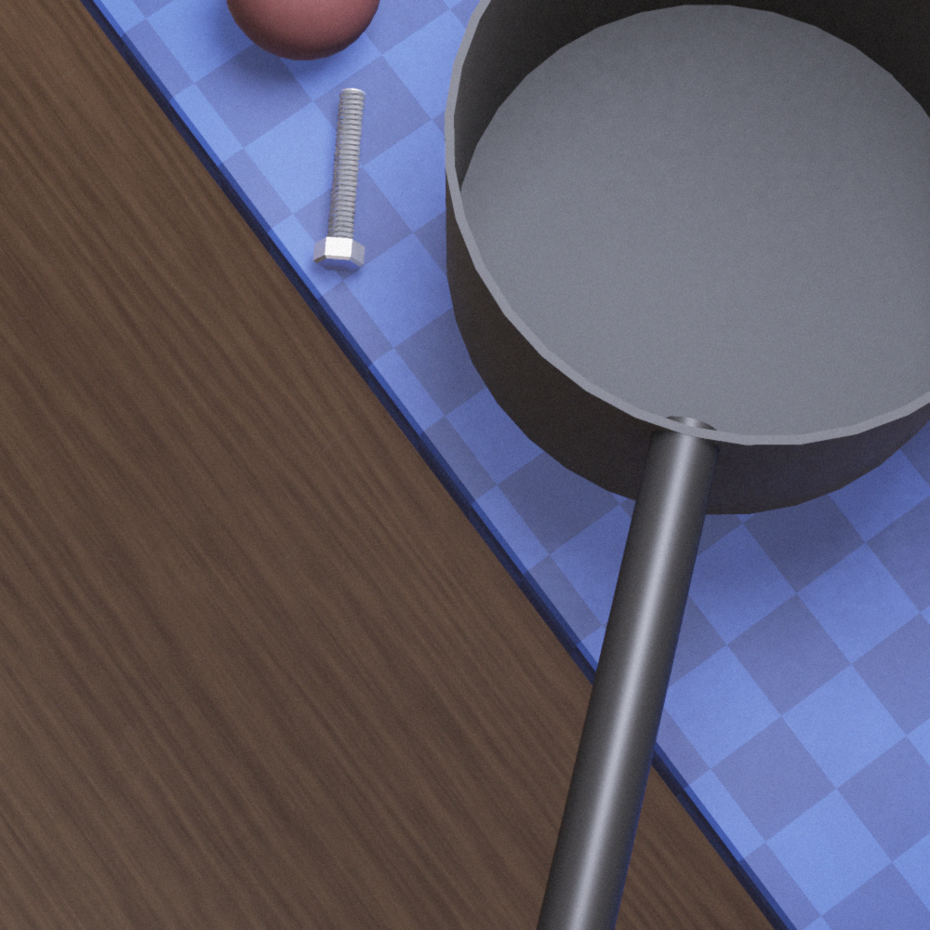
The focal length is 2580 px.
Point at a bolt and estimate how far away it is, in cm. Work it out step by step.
Location: (344, 188)
Endpoints: (338, 270), (340, 91)
Size in the image = √((340 - 338)² + (270 - 91)²) = 179 px
Actual size ≈ 6.7 cm
Distance = focal length · actual size / size in the image = 2580 · 6.7 / 179 = 96.6 cm
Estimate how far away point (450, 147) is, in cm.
81.5
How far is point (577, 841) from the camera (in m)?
0.74
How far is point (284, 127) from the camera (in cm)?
93.6
